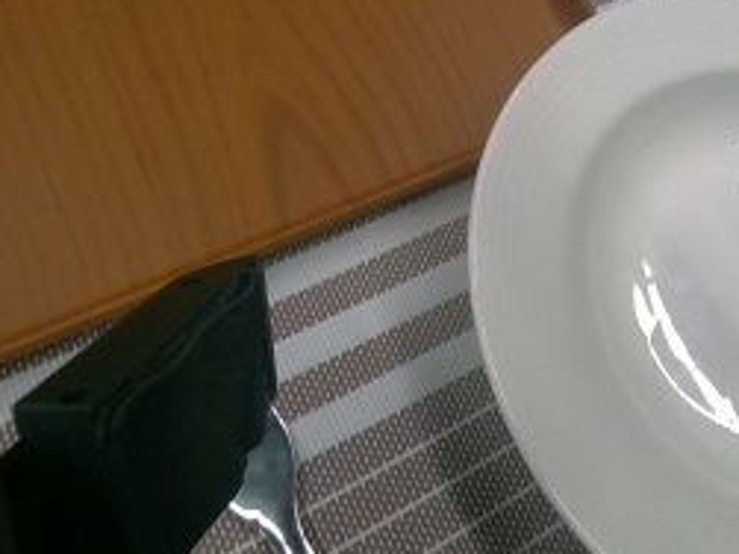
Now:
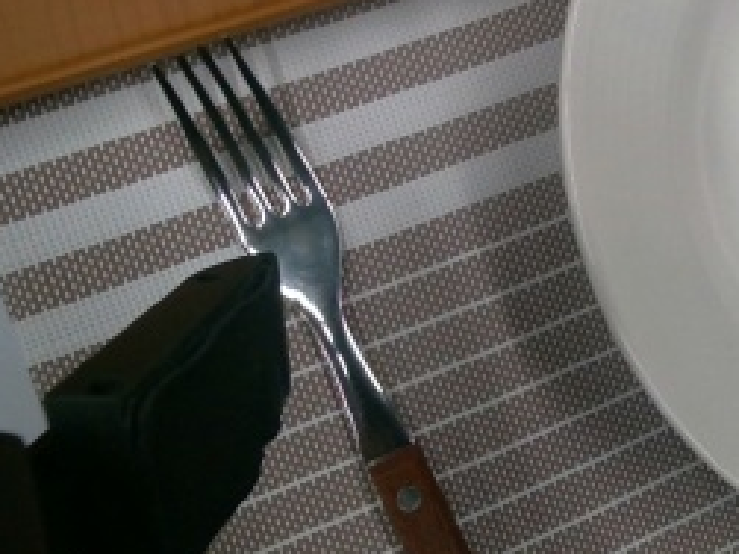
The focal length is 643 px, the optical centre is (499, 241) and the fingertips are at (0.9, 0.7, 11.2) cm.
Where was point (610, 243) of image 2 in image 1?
[534, 413]
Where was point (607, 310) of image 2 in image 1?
[540, 477]
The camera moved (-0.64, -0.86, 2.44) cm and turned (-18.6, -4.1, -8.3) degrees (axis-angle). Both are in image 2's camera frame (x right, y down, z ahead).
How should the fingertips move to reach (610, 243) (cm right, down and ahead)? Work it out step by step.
In image 1: (534, 413)
Lens distortion: small
Without the rotation = (534, 413) rotated by (18.6, 4.1, 8.3) degrees = (569, 208)
Parallax in x = 569 - 610 = -41 px
Pixels from centre = 569 - 499 = 70 px
Depth = (focal length × move right - pixels from centre × move ahead) / parallax = (643 × (-0.64) - 70 × 2.44) / (-41) = (-411.52 - 170.8) / (-41) = -582.32 / (-41) = 14.2 cm
Right of the camera = (x - centre x) × depth / focal length = (610 - 499) × 14.2 / 643 = 2.5 cm
Down from the camera = (y - centre y) × depth / focal length = (243 - 241) × 14.2 / 643 = 0.0 cm
Offset = (right, down, depth) - fingertips = (2.5, 0.0, 14.2) - (0.9, 0.7, 11.2) = (1.6, -0.7, 3.0) cm
Between the fingers? no
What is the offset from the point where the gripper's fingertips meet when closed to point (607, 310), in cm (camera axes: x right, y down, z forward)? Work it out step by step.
In image 1: (540, 477)
Lens distortion: small
Without the rotation = (540, 477) rotated by (18.6, 4.1, 8.3) degrees = (565, 266)
Parallax in y = 266 - 310 = -44 px
Pixels from centre = 266 - 241 = 25 px
Depth = (focal length × move down - pixels from centre × move ahead) / parallax = (643 × (-0.86) - 25 × 2.44) / (-44) = (-552.98 - 61) / (-44) = -613.98 / (-44) = 14.0 cm
Right of the camera = (x - centre x) × depth / focal length = (607 - 499) × 14.0 / 643 = 2.4 cm
Down from the camera = (y - centre y) × depth / focal length = (310 - 241) × 14.0 / 643 = 1.5 cm
Offset = (right, down, depth) - fingertips = (2.4, 1.5, 14.0) - (0.9, 0.7, 11.2) = (1.5, 0.8, 2.8) cm
Between the fingers? no
